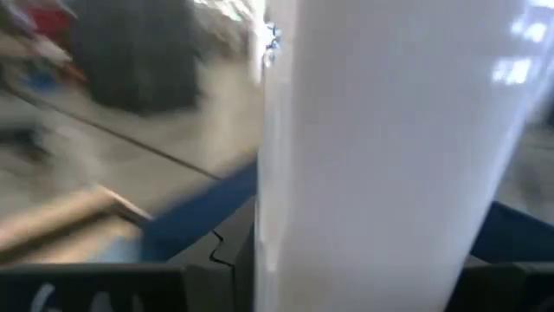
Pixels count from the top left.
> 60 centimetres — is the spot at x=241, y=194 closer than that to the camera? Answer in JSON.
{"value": true}
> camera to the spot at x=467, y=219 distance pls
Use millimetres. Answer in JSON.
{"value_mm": 60}
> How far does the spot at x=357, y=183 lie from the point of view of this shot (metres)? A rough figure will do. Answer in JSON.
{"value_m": 0.06}
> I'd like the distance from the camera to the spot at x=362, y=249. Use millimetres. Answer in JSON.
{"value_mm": 64}
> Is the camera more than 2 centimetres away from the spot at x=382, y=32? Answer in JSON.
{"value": true}
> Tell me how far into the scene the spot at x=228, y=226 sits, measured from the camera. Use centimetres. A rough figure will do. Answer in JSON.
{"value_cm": 8}
